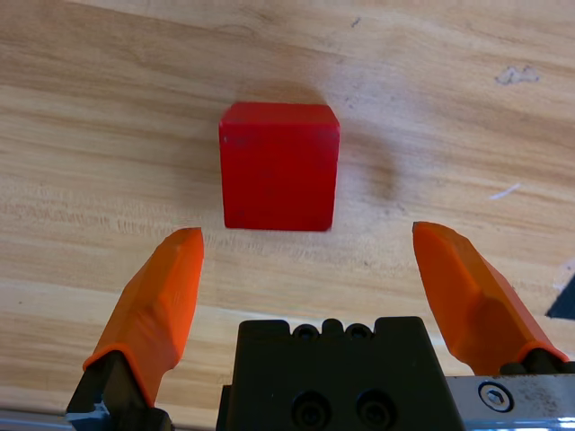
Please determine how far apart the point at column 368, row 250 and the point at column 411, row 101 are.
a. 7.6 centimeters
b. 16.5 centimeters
a
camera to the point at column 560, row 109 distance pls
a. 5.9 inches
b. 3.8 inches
a
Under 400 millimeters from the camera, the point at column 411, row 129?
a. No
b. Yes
b
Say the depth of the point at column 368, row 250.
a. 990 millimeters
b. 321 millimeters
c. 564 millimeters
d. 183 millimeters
d
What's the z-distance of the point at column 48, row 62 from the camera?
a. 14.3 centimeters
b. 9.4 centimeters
a
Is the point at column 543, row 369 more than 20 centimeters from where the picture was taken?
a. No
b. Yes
a
